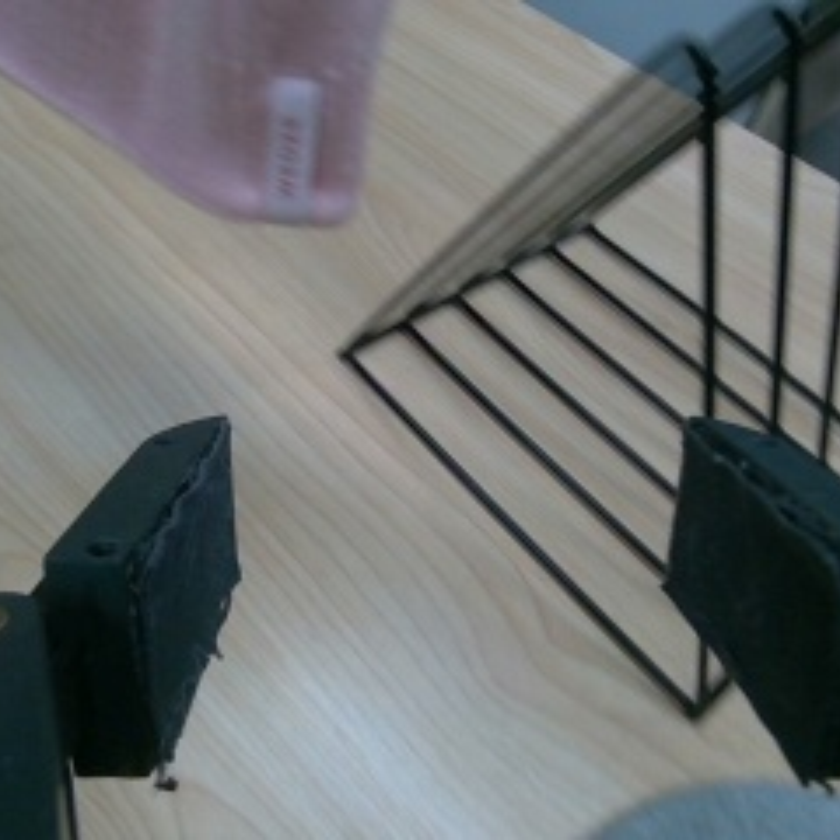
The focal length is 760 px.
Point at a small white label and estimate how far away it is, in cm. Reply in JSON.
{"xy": [292, 92], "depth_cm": 18.0}
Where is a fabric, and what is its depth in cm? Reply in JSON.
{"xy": [218, 85], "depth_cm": 18.3}
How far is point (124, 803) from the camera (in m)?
0.216
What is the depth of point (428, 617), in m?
0.259
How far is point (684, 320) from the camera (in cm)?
36.0
